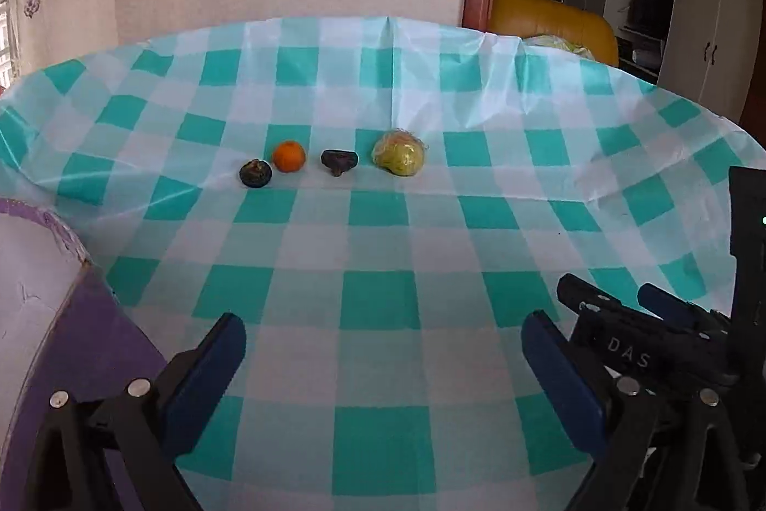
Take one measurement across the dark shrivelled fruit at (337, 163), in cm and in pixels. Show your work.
Physical span ≈ 4.0 cm
Edge pixels: (322, 163), (357, 163)
Span in pixels = 357 - 322 = 35 px
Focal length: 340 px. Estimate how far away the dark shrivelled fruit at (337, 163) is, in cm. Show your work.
Depth = focal length × physical span / span in pixels = 340 × 4.0 / 35 = 38.9 cm
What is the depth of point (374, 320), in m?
0.23
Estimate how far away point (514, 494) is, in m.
0.14
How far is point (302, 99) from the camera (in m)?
0.42
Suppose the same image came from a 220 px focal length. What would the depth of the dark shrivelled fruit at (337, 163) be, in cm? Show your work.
Depth = focal length × physical span / span in pixels = 220 × 4.0 / 35 = 25.1 cm
